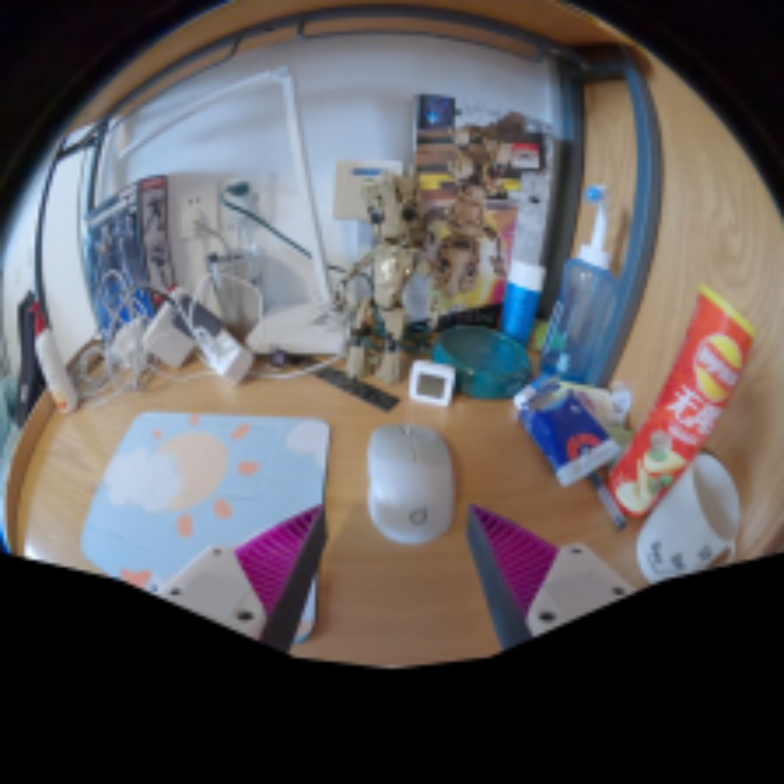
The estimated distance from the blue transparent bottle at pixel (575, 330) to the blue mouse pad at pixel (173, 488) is 18 in.
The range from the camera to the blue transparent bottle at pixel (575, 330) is 12 in.
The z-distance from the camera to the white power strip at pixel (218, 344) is 13 in.
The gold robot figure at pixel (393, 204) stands 9 in high.
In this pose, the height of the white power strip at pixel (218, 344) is 3 in.
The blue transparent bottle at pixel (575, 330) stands 7 in high.
